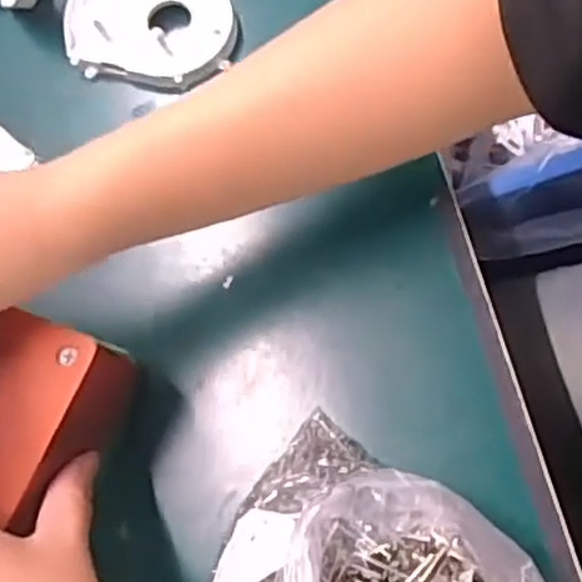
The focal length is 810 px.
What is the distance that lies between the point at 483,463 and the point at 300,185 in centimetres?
14.6

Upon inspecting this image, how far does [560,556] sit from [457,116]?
194 millimetres

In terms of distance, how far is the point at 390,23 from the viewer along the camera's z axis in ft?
1.052

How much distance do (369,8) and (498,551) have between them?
0.217 m

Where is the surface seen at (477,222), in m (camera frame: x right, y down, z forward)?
(0.135, -0.049, 0.562)

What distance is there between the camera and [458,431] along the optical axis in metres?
0.354

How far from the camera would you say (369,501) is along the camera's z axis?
27.1 centimetres

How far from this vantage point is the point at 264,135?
1.062 feet

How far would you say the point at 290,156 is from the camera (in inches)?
13.05

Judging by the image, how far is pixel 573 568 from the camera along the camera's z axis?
1.065 ft

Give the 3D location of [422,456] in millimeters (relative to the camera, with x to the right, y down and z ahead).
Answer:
(60, 74, 354)

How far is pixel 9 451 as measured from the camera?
0.323 metres

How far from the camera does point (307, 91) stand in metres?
0.322

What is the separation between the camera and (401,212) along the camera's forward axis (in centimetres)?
40.4

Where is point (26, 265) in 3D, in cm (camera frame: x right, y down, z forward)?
(-8.9, -0.8, 30.4)
